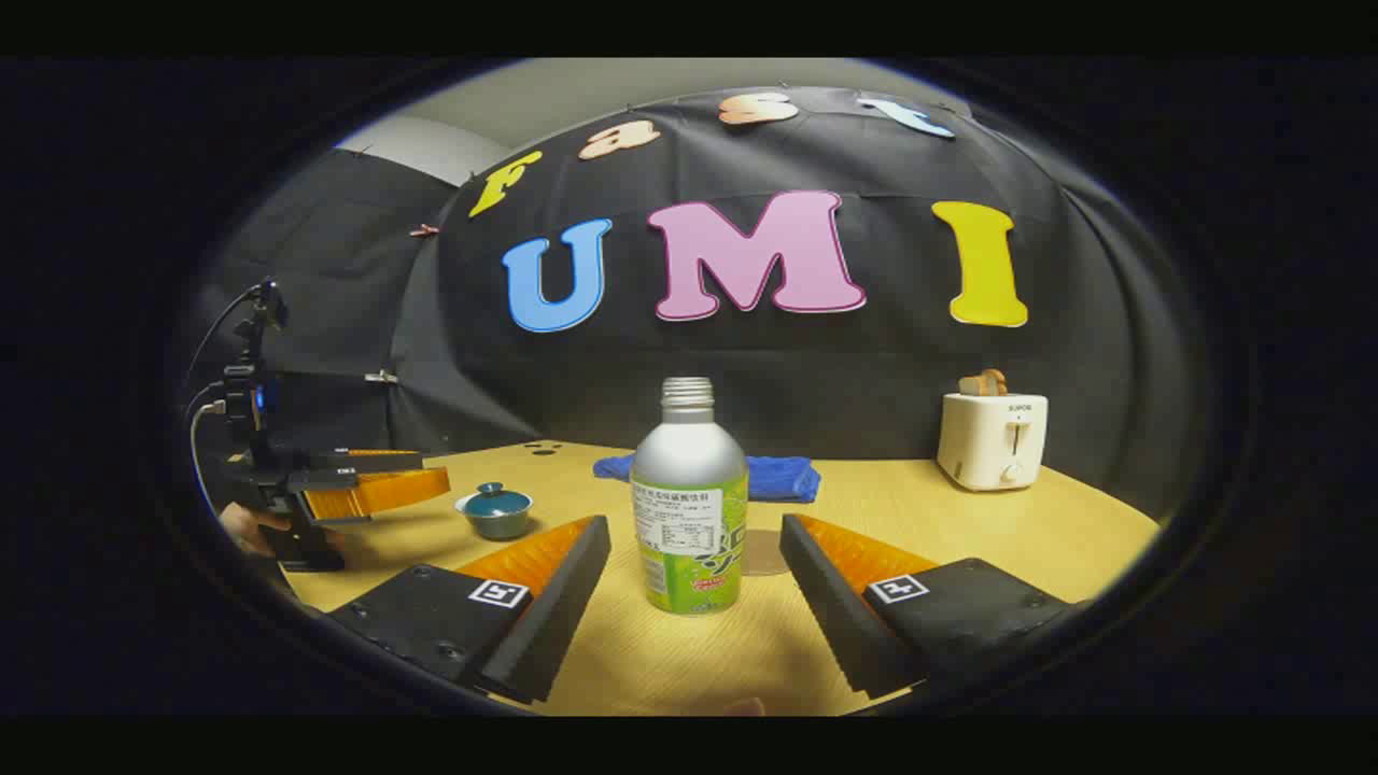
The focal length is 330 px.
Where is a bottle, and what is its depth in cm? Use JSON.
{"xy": [689, 506], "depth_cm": 17.2}
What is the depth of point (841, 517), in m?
0.350
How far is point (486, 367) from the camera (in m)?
0.676
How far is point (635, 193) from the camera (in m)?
0.502
